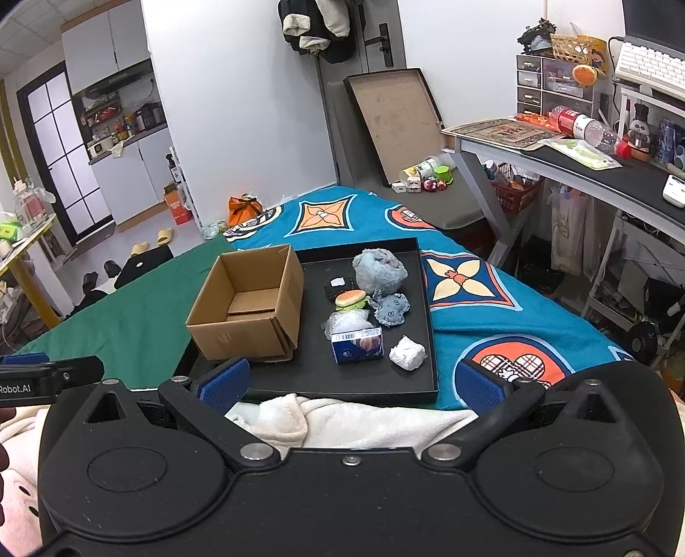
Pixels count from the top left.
To end up at the grey plush toy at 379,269, should the cardboard box at 246,308 be nudged left or right? -> right
Does the grey plush toy measure more than 19 cm in width? -> No
